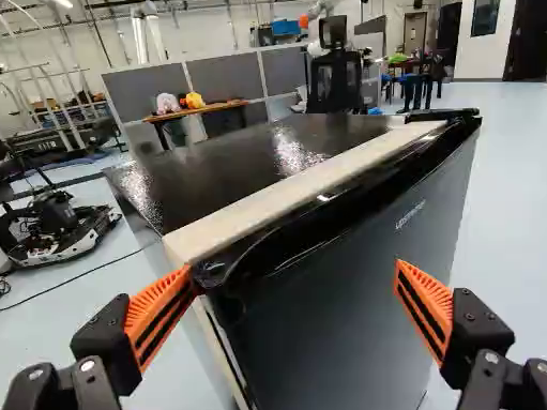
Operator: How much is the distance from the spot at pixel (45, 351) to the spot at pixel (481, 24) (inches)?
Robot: 339.7 in
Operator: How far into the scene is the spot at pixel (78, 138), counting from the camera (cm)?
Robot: 447.3 cm
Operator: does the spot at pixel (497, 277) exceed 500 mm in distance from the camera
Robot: yes
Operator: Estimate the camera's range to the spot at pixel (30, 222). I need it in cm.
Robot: 196.1 cm
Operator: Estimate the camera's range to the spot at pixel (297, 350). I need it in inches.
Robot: 8.3 in
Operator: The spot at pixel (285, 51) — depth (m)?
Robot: 3.020 m
